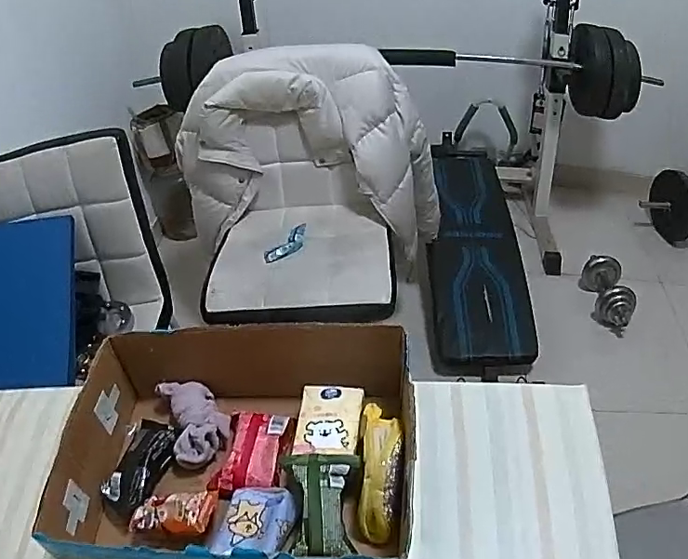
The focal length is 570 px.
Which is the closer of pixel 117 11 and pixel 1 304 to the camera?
pixel 1 304

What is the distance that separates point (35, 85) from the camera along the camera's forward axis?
4.429ft

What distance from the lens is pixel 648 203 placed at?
2.062 meters

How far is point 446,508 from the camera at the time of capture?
0.533 meters

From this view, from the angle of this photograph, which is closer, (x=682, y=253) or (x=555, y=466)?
(x=555, y=466)

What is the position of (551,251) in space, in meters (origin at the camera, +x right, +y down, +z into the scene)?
(0.713, -0.123, 1.903)

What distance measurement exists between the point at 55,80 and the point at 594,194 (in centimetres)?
204.8

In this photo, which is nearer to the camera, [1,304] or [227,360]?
[227,360]

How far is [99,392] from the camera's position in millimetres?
575

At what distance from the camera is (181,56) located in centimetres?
165.5

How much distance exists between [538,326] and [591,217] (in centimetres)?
73.2

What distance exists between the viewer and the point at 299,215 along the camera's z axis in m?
1.462

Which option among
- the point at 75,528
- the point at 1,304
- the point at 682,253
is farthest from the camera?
the point at 682,253

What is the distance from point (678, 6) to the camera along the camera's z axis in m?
1.731

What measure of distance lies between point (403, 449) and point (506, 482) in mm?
135

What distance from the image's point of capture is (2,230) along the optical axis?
3.532ft

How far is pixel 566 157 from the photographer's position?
87.94 inches

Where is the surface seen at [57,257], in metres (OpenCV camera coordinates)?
(-0.590, -0.074, 1.094)

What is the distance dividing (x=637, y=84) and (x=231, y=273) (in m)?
1.331

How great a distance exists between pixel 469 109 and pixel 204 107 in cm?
110.6

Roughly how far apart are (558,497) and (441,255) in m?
1.221

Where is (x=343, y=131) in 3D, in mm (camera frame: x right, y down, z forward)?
(0, -359, 1347)

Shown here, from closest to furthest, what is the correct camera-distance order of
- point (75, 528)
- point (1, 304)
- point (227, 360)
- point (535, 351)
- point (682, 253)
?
1. point (75, 528)
2. point (227, 360)
3. point (1, 304)
4. point (535, 351)
5. point (682, 253)
